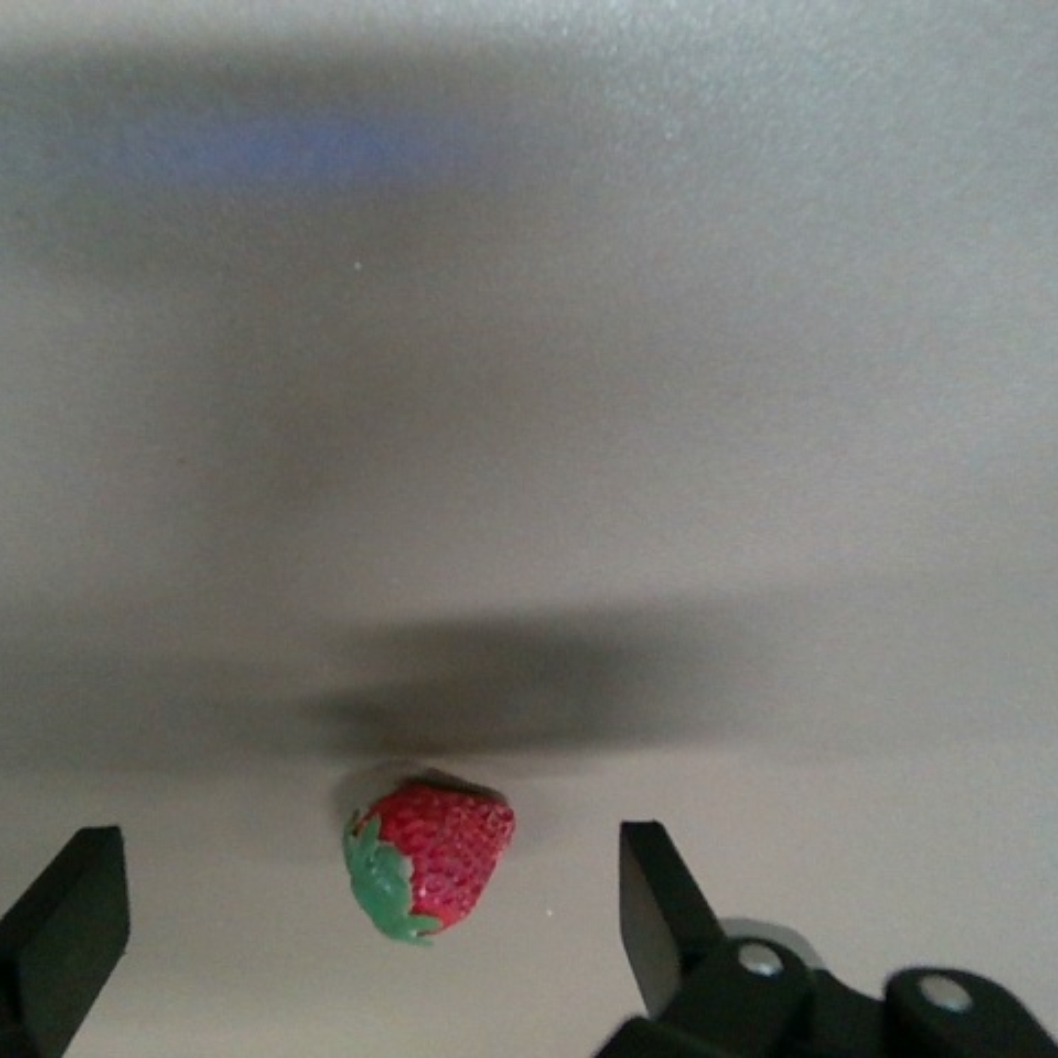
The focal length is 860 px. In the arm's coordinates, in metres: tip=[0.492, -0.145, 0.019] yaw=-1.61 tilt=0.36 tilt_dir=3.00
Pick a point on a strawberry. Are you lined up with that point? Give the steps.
Strawberry: pixel (422, 849)
Spot straight below the gripper: (384, 749)
Gap right in the image ≈ 0.008 m
Gap up in the image ≈ -0.007 m
Image right, in the arm's axes = (cos(yaw), sin(yaw)) = (cos(-1.61), sin(-1.61)) = (-0.039, -0.999)
Image up, in the arm's axes = (-sin(yaw), cos(yaw)) = (0.999, -0.039)
Move = gap right × image right + gap up × image up = 0.008 × (-0.039, -0.999) + (-0.007) × (0.999, -0.039) = (-0.007, -0.008) m
New position = tip + move = (0.492, -0.145) + (-0.007, -0.008) = (0.485, -0.153) m
Distance to move = √((-0.007)² + (-0.008)²) = 0.011 m
Lined up (within 0.02 m)? 0.011 < 0.02, so yes
